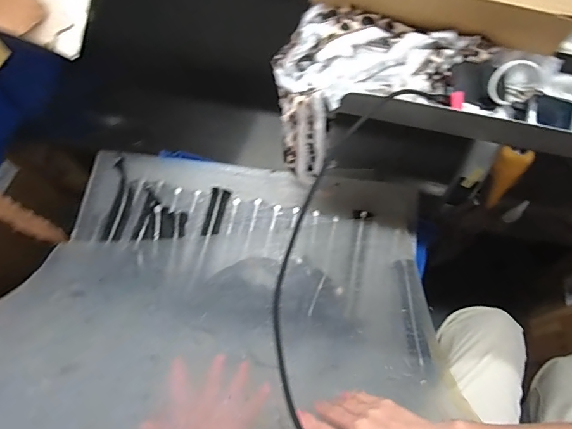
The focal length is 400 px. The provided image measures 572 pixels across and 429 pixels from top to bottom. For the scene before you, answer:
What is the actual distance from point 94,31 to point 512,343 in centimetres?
112.8

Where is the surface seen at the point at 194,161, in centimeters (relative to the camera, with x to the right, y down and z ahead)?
(-17.3, -10.3, 80.4)

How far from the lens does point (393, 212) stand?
74.5cm

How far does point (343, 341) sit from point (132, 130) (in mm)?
890

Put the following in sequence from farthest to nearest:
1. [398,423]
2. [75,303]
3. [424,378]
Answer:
[75,303] → [424,378] → [398,423]

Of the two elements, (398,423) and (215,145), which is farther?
(215,145)

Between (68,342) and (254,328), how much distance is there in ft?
0.75

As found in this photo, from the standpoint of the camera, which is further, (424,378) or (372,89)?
(424,378)

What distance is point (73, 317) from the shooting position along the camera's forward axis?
56.5 centimetres

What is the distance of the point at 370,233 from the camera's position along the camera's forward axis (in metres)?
0.72

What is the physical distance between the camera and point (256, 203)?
0.76 m

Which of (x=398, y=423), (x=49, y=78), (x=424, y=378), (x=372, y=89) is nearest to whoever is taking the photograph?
(x=398, y=423)

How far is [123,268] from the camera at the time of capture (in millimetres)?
708

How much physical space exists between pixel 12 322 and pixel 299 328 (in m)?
0.36

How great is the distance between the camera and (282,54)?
2.003 feet

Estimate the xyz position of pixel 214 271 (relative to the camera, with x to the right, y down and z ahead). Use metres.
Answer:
(-0.120, 0.100, 0.712)

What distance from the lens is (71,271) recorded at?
695 mm

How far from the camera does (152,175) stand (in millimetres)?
795

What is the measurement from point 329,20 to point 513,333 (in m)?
0.55

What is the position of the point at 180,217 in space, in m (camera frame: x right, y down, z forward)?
(-0.190, 0.005, 0.767)

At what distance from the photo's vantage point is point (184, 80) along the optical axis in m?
1.12

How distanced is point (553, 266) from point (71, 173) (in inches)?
52.06

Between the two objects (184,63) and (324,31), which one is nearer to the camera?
(324,31)
